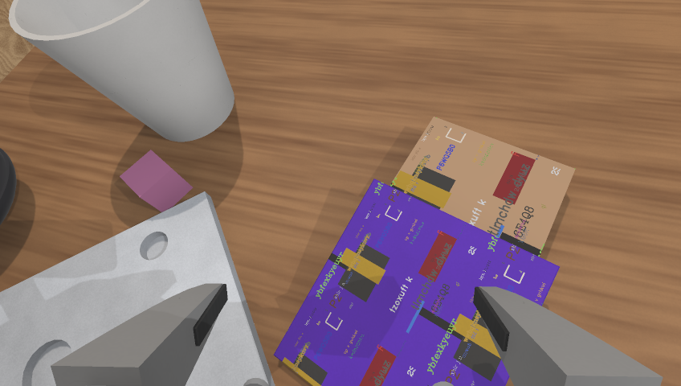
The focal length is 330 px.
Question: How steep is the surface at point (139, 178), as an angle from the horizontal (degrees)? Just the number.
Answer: 0

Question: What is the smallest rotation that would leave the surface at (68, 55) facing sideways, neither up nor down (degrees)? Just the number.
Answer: 8

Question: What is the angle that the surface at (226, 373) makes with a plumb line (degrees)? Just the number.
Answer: 90

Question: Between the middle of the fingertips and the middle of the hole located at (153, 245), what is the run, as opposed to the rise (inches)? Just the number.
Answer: 5

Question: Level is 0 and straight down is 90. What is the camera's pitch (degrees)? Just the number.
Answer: 61

